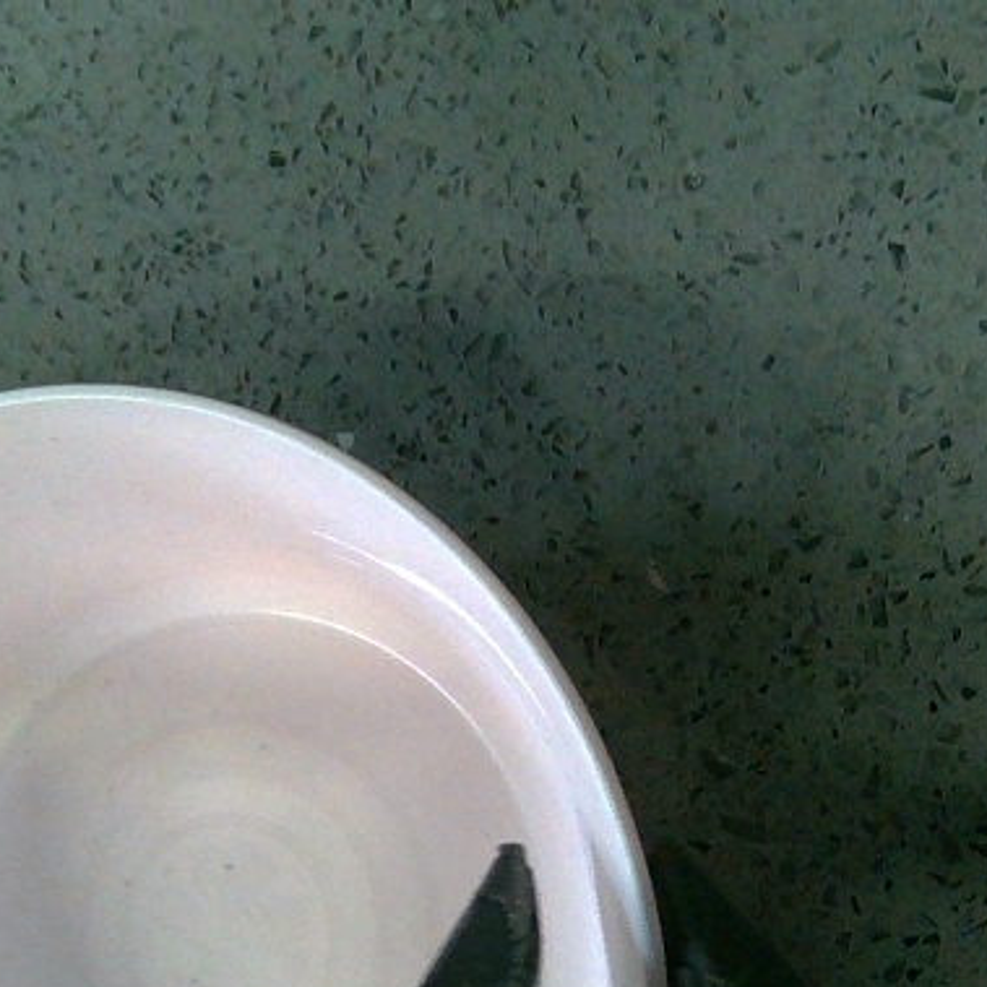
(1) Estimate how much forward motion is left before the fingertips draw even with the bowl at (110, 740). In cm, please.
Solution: approximately 4.0 centimetres
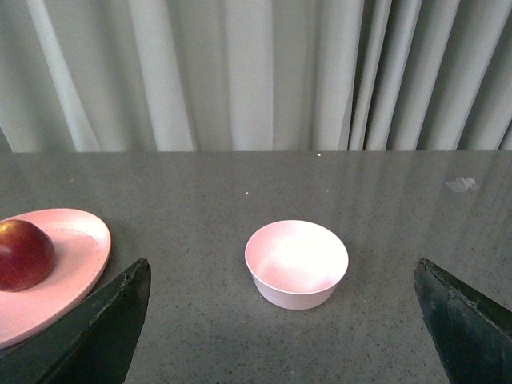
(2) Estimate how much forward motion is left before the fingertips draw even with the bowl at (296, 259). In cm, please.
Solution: approximately 25.6 centimetres
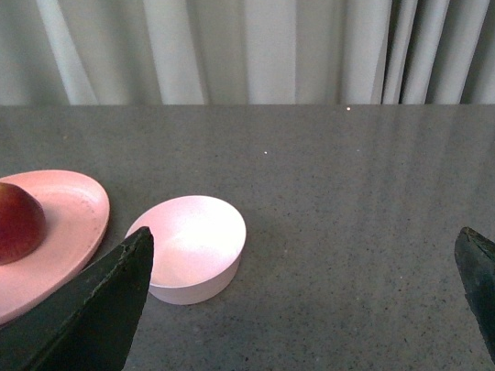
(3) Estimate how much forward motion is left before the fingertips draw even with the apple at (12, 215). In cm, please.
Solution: approximately 21.4 centimetres
